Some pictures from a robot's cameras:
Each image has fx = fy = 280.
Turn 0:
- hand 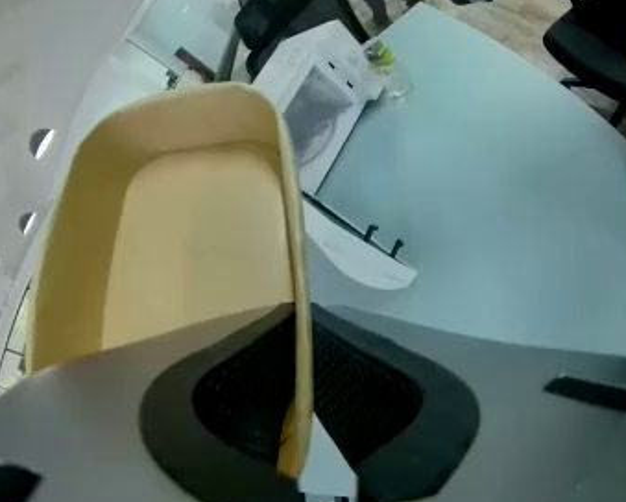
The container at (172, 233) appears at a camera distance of 14.2 cm.
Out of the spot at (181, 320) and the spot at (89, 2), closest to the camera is the spot at (181, 320).
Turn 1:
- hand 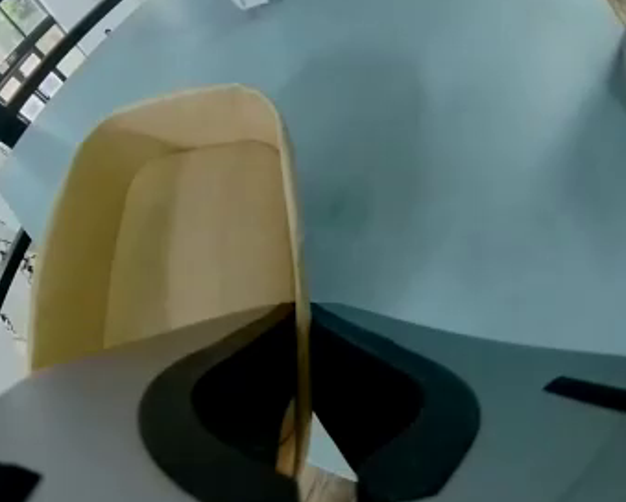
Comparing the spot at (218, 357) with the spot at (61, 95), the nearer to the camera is the spot at (218, 357).
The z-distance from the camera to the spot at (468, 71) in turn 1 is 17.6 cm.
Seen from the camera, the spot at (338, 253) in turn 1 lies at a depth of 16.6 cm.
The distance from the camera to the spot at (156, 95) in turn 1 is 23.8 cm.
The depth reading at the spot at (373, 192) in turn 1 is 17.0 cm.
